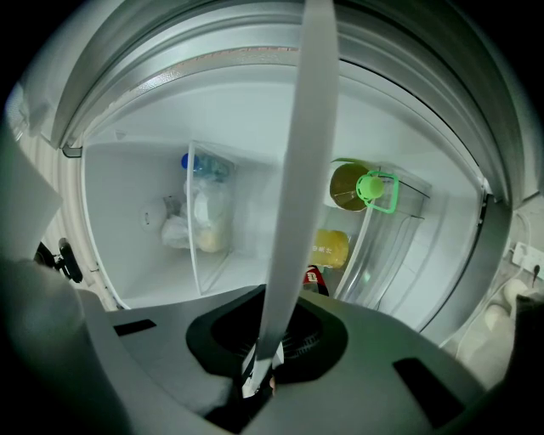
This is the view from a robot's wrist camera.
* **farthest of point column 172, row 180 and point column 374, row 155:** point column 172, row 180
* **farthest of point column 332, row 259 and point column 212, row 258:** point column 212, row 258
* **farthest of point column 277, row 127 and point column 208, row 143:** point column 208, row 143
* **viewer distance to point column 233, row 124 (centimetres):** 15.1
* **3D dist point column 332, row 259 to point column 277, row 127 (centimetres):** 28.7
